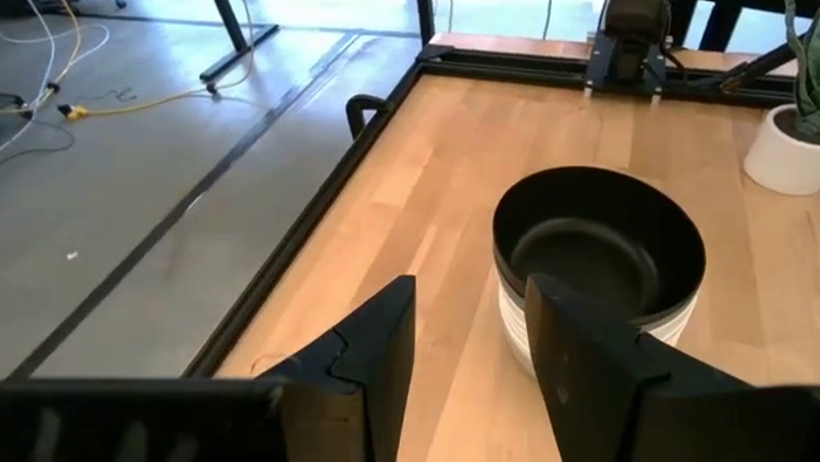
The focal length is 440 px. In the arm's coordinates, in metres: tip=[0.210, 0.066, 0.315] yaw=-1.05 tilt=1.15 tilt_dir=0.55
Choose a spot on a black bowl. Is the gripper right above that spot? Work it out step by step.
Black bowl: at (600, 248)
Spot straight below the gripper: below the image
Offset right in the image ≈ 0.121 m
Offset up in the image ≈ 0.197 m
Image right, in the arm's axes = (cos(yaw), sin(yaw)) = (cos(-1.05), sin(-1.05)) = (0.498, -0.867)
Image up, in the arm's axes = (-sin(yaw), cos(yaw)) = (0.867, 0.498)
Move = offset right · image right + offset up · image up = 0.121 · (0.498, -0.867) + 0.197 · (0.867, 0.498) = (0.231, -0.007) m
New position = tip + move = (0.210, 0.066) + (0.231, -0.007) = (0.441, 0.059) m
Length of the move = √(0.231² + (-0.007)²) = 0.231 m
Lined up (within 0.02 m)? 0.231 ≥ 0.02, so no
